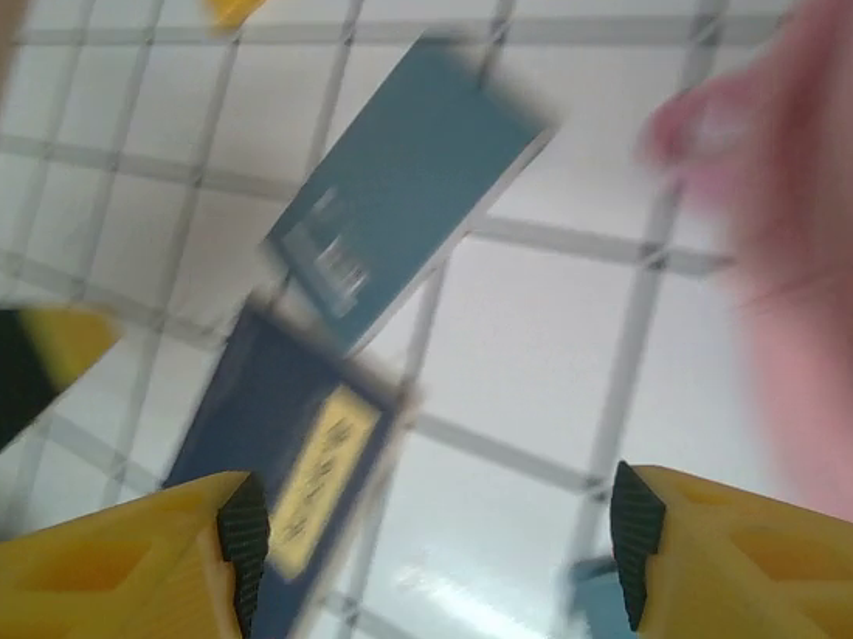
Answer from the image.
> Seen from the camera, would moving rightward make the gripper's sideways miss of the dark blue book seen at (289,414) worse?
Yes
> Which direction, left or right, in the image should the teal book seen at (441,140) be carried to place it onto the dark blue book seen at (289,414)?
Left
